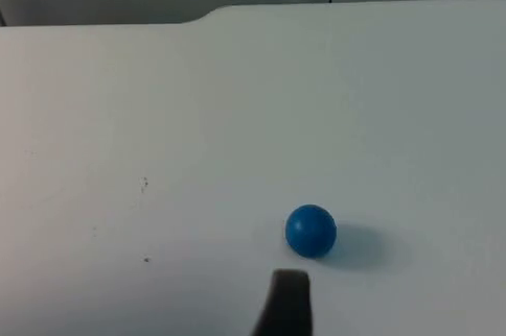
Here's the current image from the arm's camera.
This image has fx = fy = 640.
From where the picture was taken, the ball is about 20 inches away.
